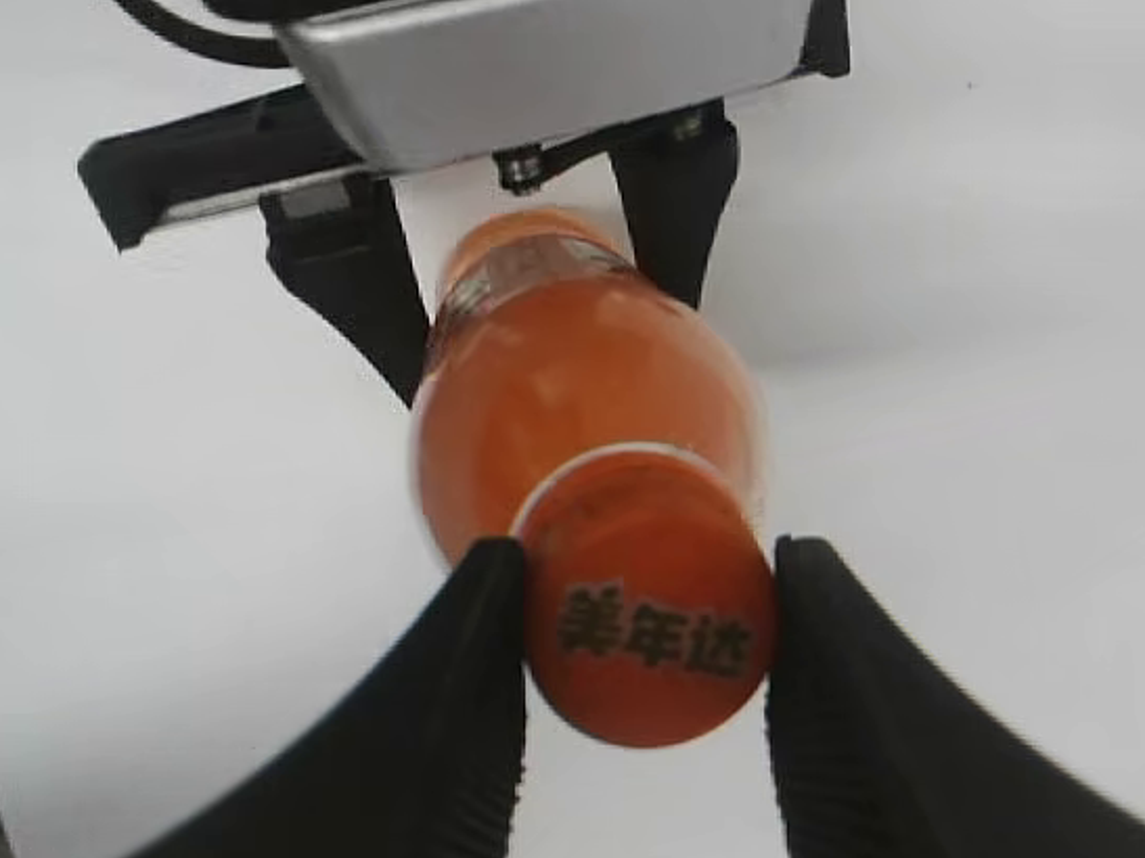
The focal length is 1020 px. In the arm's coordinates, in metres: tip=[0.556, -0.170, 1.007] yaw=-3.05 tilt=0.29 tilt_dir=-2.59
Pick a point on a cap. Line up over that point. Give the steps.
Cap: pixel (643, 626)
Going straight down, the gripper lands at: (652, 625)
Error right in the picture ≈ -0.004 m
Error up in the picture ≈ 0.006 m
Picture right, in the arm's axes = (cos(yaw), sin(yaw)) = (cos(-3.05), sin(-3.05)) = (-0.996, -0.091)
Picture up, in the arm's axes = (-sin(yaw), cos(yaw)) = (0.091, -0.996)
Move = error right × picture right + error up × picture up = -0.004 × (-0.996, -0.091) + 0.006 × (0.091, -0.996) = (0.005, -0.006) m
New position = tip + move = (0.556, -0.170) + (0.005, -0.006) = (0.561, -0.176) m
Length of the move = √(0.005² + (-0.006)²) = 0.008 m
Lined up to begin with (within 0.02 m)? 0.008 < 0.02, so yes
